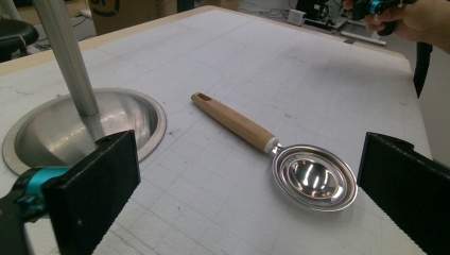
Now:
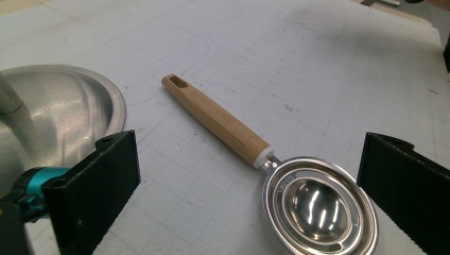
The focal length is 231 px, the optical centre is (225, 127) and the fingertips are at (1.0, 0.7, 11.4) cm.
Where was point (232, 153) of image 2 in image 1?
[247, 145]
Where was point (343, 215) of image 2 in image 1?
[331, 179]
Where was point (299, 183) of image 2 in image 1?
[299, 161]
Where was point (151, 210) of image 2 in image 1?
[192, 180]
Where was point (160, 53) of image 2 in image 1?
[187, 79]
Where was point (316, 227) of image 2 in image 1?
[311, 187]
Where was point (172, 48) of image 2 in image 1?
[195, 75]
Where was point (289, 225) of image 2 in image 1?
[292, 187]
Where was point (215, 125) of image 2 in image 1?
[235, 124]
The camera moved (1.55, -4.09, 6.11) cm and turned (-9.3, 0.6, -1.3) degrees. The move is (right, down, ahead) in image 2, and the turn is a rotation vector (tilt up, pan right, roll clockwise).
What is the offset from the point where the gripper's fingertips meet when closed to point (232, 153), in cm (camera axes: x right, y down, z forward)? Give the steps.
Match in image 1: (247, 145)
Lens distortion: small
Corrected for the turn = (247, 145) rotated by (9.3, -0.6, 1.3) degrees = (245, 108)
Parallax in y = 108 - 153 = -45 px
Pixels from centre = 108 - 127 = -19 px
Depth = (focal length · move down - pixels from centre · move ahead) / parallax = (231 · (-4.09) - (-19) · 6.11) / (-45) = (-944.79 - (-116.09)) / (-45) = -828.7 / (-45) = 18.4 cm
Right of the camera = (x - centre x) · depth / focal length = (232 - 225) · 18.4 / 231 = 0.6 cm
Down from the camera = (y - centre y) · depth / focal length = (153 - 127) · 18.4 / 231 = 2.1 cm
Offset = (right, down, depth) - fingertips = (0.6, 2.1, 18.4) - (1.0, 0.7, 11.4) = (-0.4, 1.4, 7.0) cm
Would the fingertips close on that exact spot? no
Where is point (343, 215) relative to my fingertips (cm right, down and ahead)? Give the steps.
Match in image 1: (331, 179)
Lens distortion: small
Corrected for the turn = (331, 179) rotated by (9.3, -0.6, 1.3) degrees = (325, 143)
Parallax in y = 143 - 215 = -72 px
Pixels from centre = 143 - 127 = 16 px
Depth = (focal length · move down - pixels from centre · move ahead) / parallax = (231 · (-4.09) - 16 · 6.11) / (-72) = (-944.79 - 97.76) / (-72) = -1042.55 / (-72) = 14.5 cm
Right of the camera = (x - centre x) · depth / focal length = (343 - 225) · 14.5 / 231 = 7.4 cm
Down from the camera = (y - centre y) · depth / focal length = (215 - 127) · 14.5 / 231 = 5.5 cm
Offset = (right, down, depth) - fingertips = (7.4, 5.5, 14.5) - (1.0, 0.7, 11.4) = (6.4, 4.8, 3.1) cm
Would the fingertips close on that exact spot? no
